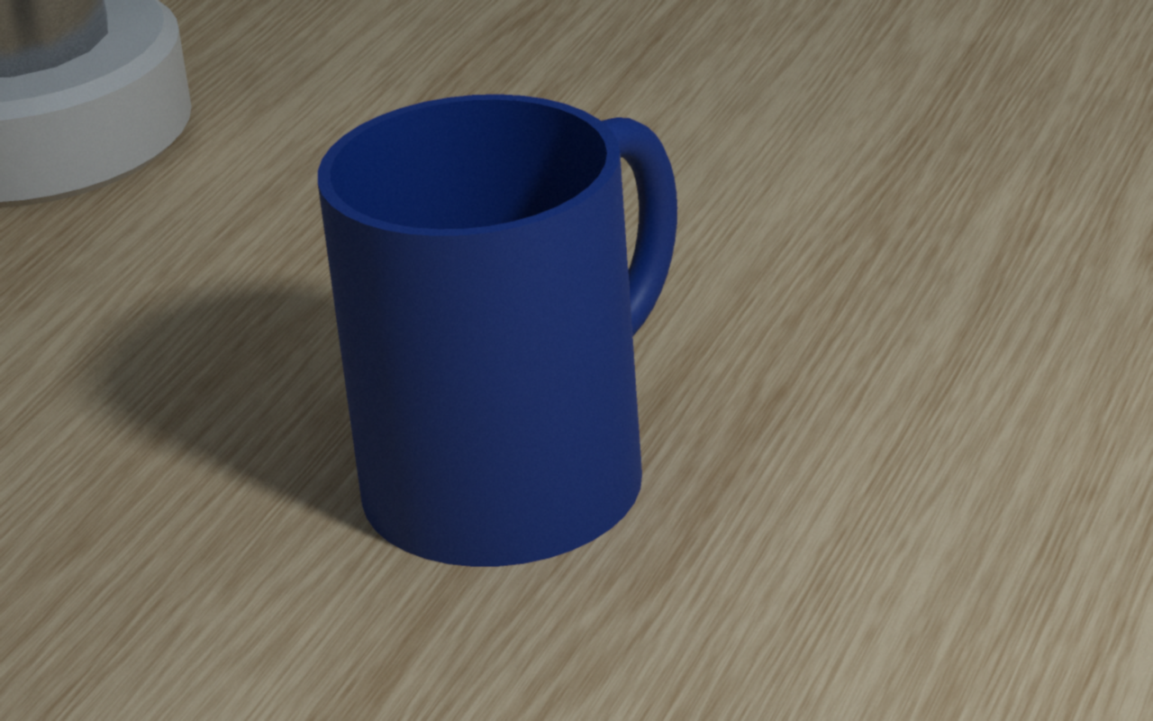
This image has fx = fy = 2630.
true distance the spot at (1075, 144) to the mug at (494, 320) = 264 mm.
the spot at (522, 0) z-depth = 904 mm.
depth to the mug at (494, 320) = 590 mm.
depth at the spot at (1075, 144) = 786 mm.
